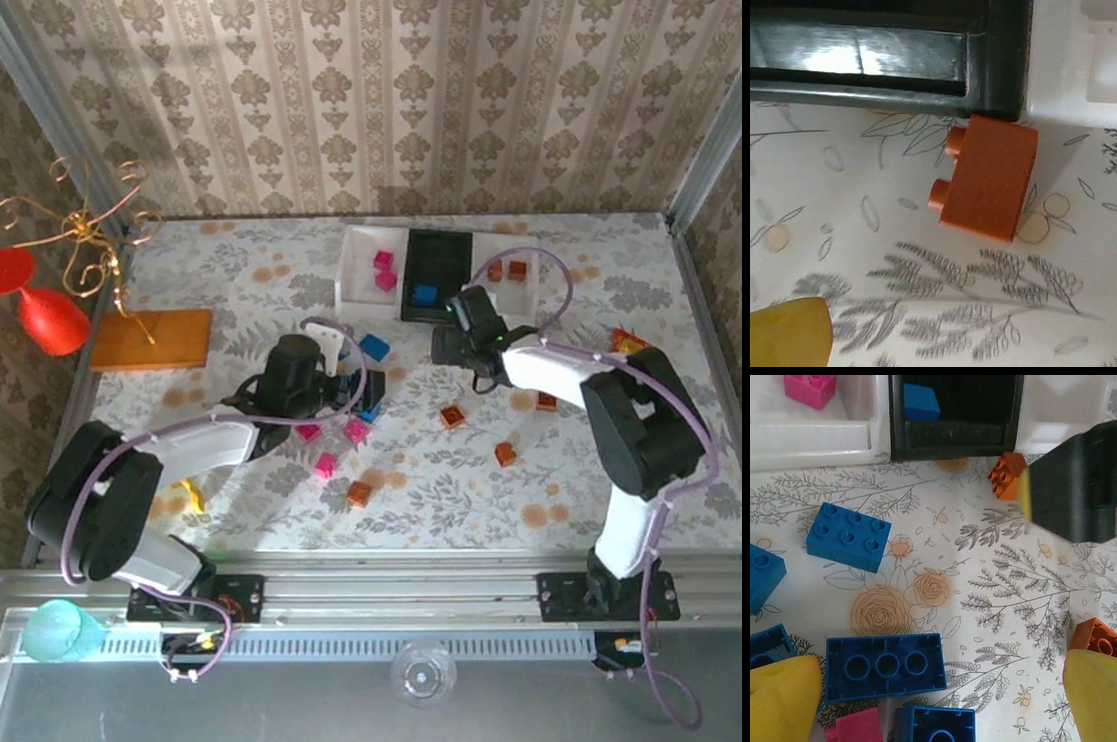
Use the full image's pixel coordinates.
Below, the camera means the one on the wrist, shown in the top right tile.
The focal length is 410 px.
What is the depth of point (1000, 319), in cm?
13.1
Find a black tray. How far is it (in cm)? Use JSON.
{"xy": [813, 47], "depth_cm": 11.2}
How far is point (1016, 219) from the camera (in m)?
0.109
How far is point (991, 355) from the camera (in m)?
0.129
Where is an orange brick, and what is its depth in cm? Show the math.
Pixel: (985, 178)
Endpoints: (967, 230), (1000, 122)
Size in the image = √((1000 − 967)² + (230 − 122)²) = 113 px
Real size ≈ 3.0 cm
Depth = focal length × real size ÷ size in the image = 410 × 3.0 ÷ 113 = 10.9 cm
